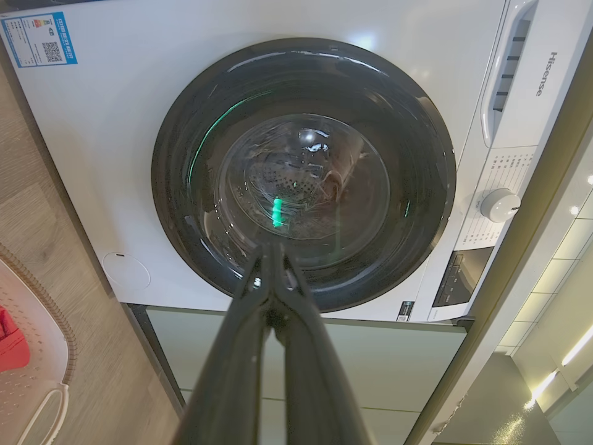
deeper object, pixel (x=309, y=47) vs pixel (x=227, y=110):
pixel (x=227, y=110)
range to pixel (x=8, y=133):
17.7 in
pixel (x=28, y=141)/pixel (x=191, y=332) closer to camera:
pixel (x=28, y=141)
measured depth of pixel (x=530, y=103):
15.9 in
